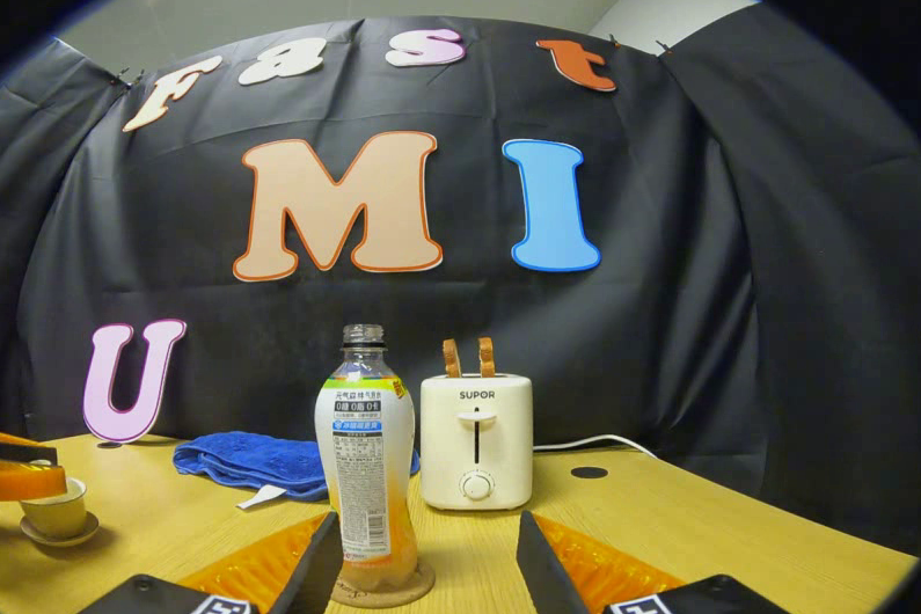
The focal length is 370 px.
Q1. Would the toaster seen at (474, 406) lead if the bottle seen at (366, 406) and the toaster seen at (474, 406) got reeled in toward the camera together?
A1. no

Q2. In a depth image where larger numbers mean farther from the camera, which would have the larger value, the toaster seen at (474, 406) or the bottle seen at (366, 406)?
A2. the toaster

